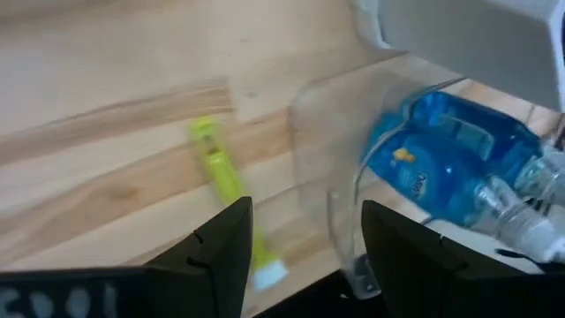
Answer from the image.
Checking: how far is point (434, 237) from point (356, 141) (inches)? Just the number.
=> 9.9
From where the camera sits, does point (178, 112) lie nearer than point (371, 182)?
=> Yes.
Find the real distance, not the image one, between point (178, 112) and point (366, 272). [inches] Just the number.
=> 14.5
